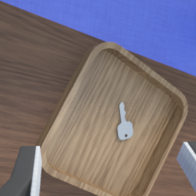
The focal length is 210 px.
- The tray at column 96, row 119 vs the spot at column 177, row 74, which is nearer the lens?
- the tray at column 96, row 119
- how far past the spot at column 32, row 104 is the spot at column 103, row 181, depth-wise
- 44 millimetres
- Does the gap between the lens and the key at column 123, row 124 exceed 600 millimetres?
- no
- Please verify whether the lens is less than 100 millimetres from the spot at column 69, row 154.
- no
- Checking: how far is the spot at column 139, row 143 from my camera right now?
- 278 millimetres
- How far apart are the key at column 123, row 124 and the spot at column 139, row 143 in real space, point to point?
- 38 millimetres
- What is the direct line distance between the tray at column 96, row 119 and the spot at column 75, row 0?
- 131 millimetres
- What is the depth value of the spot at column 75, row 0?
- 229 millimetres
